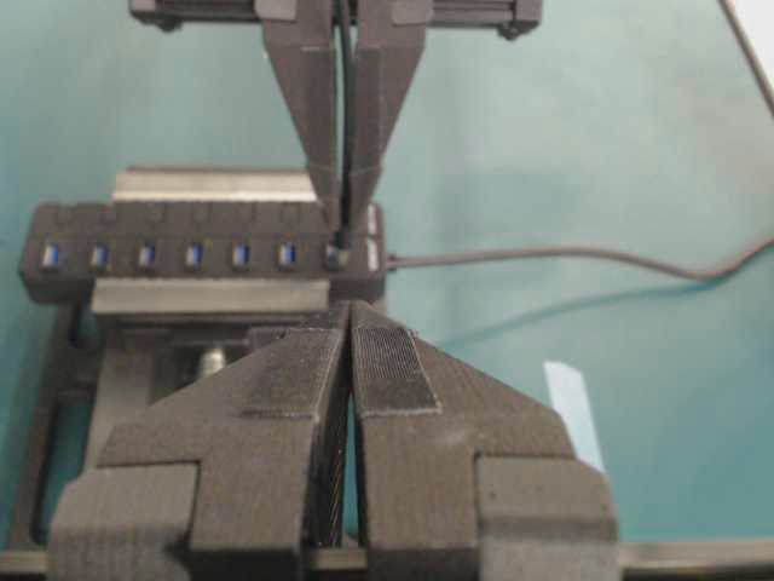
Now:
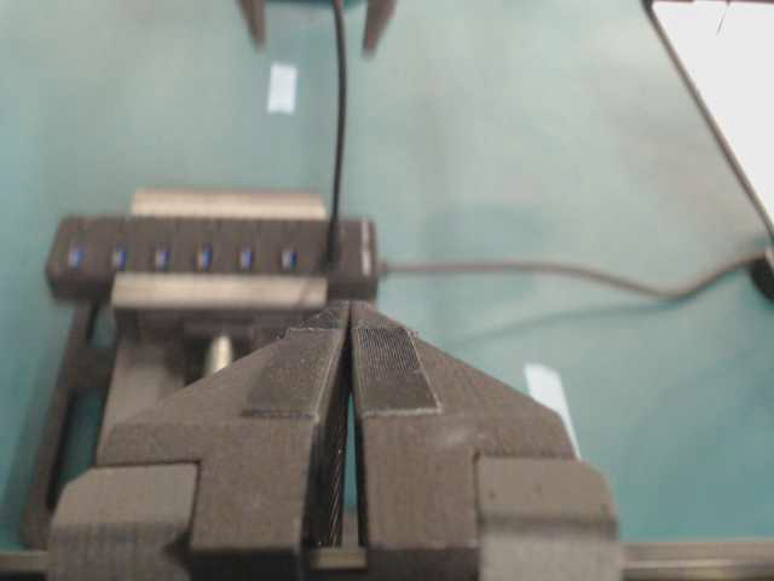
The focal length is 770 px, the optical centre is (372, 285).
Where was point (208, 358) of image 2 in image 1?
[200, 367]
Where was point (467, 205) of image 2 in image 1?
[482, 177]
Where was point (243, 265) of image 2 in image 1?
[237, 262]
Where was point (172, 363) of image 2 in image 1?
[162, 374]
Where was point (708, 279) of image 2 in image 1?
[745, 257]
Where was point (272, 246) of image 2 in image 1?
[269, 240]
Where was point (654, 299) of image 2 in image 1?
[688, 281]
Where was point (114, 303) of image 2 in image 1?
[95, 309]
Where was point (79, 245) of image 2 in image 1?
[55, 244]
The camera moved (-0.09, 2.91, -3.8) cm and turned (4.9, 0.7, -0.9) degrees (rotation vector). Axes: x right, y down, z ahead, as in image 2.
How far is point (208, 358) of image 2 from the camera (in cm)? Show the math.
Same point in image 1: (200, 367)
Lens distortion: small
Corrected for the turn = (200, 367) rotated by (-4.9, -0.7, 0.9) degrees = (186, 432)
Parallax in y = 432 - 358 = 74 px
Pixels from centre = 432 - 285 = 147 px
Depth = (focal length · move down - pixels from centre · move ahead) / parallax = (770 · 2.91 - 147 · (-3.8)) / 74 = (2240.7 - (-558.6)) / 74 = 2799.3 / 74 = 37.8 cm
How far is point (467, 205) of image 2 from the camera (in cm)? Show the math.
Same point in image 1: (482, 177)
Lens distortion: small
Corrected for the turn = (482, 177) rotated by (-4.9, -0.7, 0.9) degrees = (473, 245)
Parallax in y = 245 - 205 = 40 px
Pixels from centre = 245 - 285 = -40 px
Depth = (focal length · move down - pixels from centre · move ahead) / parallax = (770 · 2.91 - (-40) · (-3.8)) / 40 = (2240.7 - 152) / 40 = 2088.7 / 40 = 52.2 cm
